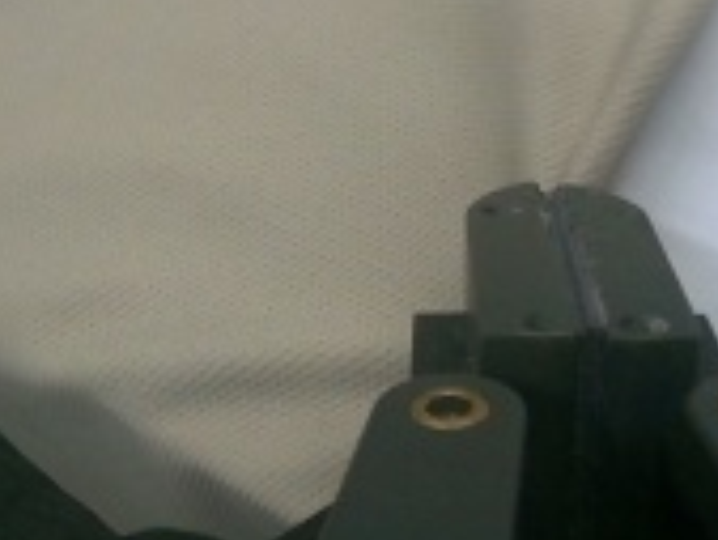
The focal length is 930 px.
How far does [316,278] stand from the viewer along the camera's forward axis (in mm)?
124

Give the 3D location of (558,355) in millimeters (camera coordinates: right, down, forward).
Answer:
(17, 7, 78)

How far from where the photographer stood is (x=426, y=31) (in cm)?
14.1

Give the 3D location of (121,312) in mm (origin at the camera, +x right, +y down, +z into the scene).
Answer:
(-31, 6, 127)

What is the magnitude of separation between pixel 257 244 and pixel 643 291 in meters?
0.061

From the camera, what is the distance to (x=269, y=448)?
0.380ft

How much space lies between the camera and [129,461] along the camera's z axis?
12.6 centimetres

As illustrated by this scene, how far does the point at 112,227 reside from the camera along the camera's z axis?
0.443 feet

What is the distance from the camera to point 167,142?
0.463ft

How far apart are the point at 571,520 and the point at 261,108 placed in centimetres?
8.2

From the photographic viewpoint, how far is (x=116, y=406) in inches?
4.78

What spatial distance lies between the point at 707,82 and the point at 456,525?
3.61 inches

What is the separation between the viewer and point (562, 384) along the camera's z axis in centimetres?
7.9

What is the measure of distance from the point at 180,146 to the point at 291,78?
0.019 meters

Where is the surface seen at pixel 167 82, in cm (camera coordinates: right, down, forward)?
(-2.9, -2.9, 14.9)

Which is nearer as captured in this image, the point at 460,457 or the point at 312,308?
the point at 460,457

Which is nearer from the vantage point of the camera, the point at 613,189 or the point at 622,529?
the point at 622,529

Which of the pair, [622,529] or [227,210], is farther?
[227,210]

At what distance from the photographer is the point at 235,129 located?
140 millimetres

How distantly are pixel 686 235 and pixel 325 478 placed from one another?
5.6 cm

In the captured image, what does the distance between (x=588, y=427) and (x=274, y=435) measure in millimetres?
48
